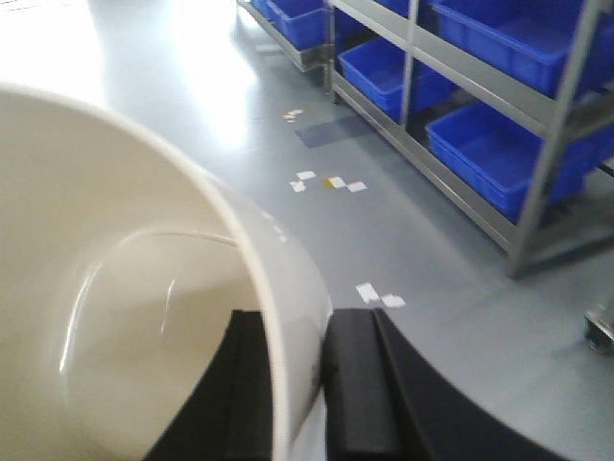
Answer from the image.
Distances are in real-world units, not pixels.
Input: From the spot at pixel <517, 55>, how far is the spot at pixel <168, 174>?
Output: The distance is about 1.16 meters.
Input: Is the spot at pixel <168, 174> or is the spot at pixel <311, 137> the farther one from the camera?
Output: The spot at pixel <311, 137> lies farther out.
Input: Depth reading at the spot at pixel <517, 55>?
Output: 1.11 meters or so.
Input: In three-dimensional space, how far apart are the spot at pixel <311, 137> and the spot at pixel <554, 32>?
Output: About 1.00 meters.
